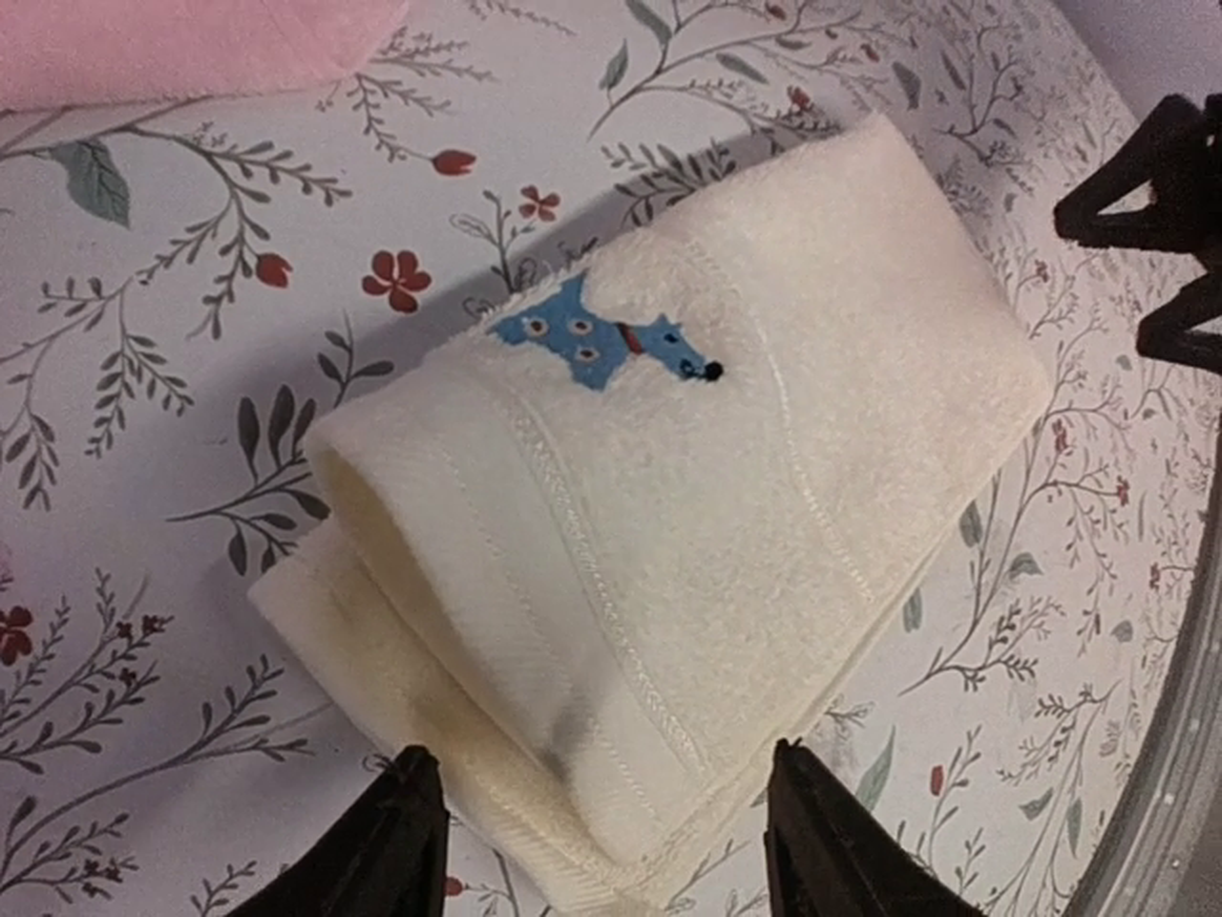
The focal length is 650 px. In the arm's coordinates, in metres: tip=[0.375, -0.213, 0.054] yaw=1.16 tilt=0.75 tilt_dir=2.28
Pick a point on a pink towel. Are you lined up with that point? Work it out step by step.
Pink towel: at (273, 56)
Spot straight below the gripper: (559, 745)
Gap right in the image ≈ -0.079 m
Gap up in the image ≈ 0.166 m
Image right, in the arm's axes = (cos(yaw), sin(yaw)) = (cos(1.16), sin(1.16)) = (0.399, 0.917)
Image up, in the arm's axes = (-sin(yaw), cos(yaw)) = (-0.917, 0.399)
Move = gap right * image right + gap up * image up = -0.079 * (0.399, 0.917) + 0.166 * (-0.917, 0.399) = (-0.184, -0.006) m
Target = tip + move = (0.375, -0.213) + (-0.184, -0.006) = (0.191, -0.219) m
Length of the move = sqrt((-0.184)^2 + (-0.006)^2) = 0.184 m
Lined up (within 0.02 m)? 0.184 >= 0.02, so no
